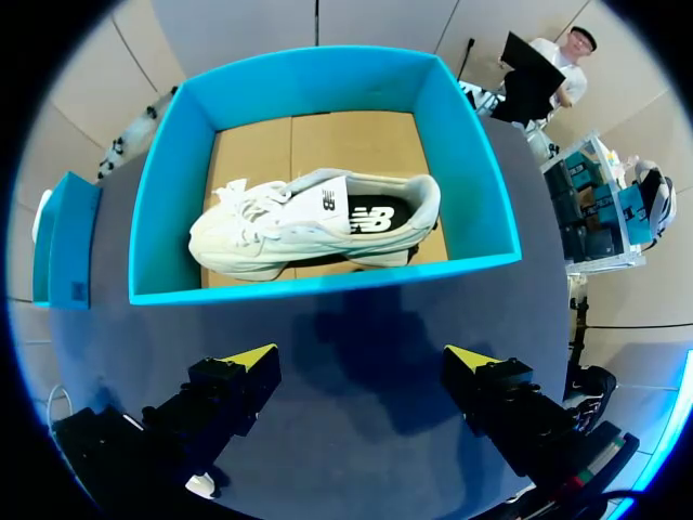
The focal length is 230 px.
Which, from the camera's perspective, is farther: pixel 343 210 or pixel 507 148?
pixel 507 148

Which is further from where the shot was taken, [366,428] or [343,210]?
[366,428]

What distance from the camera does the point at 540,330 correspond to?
31.9 centimetres

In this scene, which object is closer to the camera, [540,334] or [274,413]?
[274,413]

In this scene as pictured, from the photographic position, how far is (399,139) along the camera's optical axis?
32.5cm

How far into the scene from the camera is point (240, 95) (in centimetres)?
23.2

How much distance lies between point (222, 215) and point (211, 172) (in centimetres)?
13.7

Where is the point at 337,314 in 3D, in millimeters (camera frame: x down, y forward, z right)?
(62, 286, -31)

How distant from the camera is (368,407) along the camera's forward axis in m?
0.273

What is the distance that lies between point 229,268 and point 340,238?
13.7 centimetres

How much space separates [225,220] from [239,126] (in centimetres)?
21.7

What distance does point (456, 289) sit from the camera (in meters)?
0.308

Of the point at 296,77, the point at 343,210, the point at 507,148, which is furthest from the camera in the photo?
the point at 507,148

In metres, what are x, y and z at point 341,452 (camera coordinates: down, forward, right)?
(0.278, 0.257, -0.030)

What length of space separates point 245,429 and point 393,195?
248 mm

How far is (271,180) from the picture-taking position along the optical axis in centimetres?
29.5

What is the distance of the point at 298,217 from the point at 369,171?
168 millimetres

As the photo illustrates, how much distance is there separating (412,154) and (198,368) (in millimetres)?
366

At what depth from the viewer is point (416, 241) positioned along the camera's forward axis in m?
0.222

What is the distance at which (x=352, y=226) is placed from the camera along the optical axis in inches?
9.97

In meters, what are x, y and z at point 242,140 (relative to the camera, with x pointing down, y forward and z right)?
(-0.207, 0.295, -0.197)

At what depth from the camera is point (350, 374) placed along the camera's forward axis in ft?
0.910

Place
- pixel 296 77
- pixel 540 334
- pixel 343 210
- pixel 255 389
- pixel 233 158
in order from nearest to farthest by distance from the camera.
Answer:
pixel 255 389 → pixel 343 210 → pixel 296 77 → pixel 233 158 → pixel 540 334
